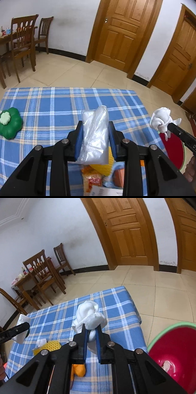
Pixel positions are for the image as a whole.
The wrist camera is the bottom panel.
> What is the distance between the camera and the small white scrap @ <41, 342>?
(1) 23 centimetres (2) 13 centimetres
1
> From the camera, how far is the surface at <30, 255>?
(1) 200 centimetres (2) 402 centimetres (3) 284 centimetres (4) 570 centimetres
1
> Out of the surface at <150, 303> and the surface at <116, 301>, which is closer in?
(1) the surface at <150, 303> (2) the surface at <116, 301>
2
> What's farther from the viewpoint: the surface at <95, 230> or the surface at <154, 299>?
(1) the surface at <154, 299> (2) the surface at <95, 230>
2
